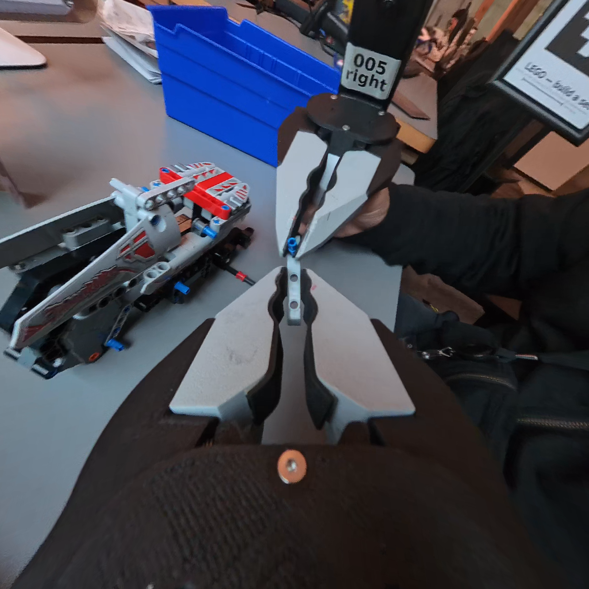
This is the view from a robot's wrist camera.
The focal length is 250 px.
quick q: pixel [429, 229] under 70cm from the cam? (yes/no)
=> Yes.
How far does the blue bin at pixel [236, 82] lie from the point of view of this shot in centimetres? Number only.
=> 29.1
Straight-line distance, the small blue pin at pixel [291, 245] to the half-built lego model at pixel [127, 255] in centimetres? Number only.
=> 8.2
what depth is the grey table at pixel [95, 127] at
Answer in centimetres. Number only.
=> 27.9
